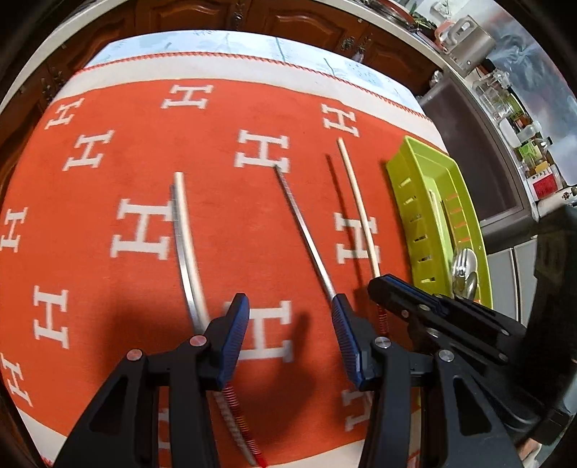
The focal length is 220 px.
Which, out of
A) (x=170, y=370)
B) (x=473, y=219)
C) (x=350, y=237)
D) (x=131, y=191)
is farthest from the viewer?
(x=473, y=219)

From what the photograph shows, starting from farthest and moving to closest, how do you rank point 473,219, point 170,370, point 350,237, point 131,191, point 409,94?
1. point 409,94
2. point 473,219
3. point 350,237
4. point 131,191
5. point 170,370

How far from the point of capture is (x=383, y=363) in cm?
6.7

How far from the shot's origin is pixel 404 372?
5.8cm

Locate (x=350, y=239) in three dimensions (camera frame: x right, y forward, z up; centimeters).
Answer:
(5.3, 18.3, 0.3)

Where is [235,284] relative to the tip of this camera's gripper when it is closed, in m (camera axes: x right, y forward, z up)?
(-0.035, 0.014, 0.007)

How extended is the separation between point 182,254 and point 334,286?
11.4cm

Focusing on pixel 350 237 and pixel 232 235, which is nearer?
pixel 232 235

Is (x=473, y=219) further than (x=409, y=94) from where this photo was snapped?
No

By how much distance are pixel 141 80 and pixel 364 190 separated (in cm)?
28.8

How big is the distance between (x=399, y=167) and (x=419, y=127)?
19.1 centimetres

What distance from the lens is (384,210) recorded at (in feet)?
0.675

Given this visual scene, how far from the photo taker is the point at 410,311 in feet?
0.377

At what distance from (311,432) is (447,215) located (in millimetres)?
297

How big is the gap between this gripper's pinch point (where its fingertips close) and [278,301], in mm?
21

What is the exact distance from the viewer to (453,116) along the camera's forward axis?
0.526m

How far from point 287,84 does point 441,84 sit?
0.788 metres

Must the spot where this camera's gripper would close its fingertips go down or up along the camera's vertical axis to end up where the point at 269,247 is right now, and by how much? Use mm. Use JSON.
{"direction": "up", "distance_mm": 32}

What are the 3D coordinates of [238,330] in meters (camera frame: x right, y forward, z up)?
(-0.023, 0.097, -0.041)

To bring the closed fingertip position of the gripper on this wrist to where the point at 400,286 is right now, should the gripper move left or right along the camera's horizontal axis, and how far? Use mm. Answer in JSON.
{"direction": "right", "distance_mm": 83}

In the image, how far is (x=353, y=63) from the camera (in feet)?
1.049

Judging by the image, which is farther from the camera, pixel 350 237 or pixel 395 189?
pixel 395 189

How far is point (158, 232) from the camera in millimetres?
137

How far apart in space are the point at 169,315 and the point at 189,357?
72mm

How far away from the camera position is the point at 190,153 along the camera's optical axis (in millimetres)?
160

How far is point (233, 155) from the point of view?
0.171m

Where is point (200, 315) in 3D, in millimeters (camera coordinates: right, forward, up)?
(-56, 130, -47)
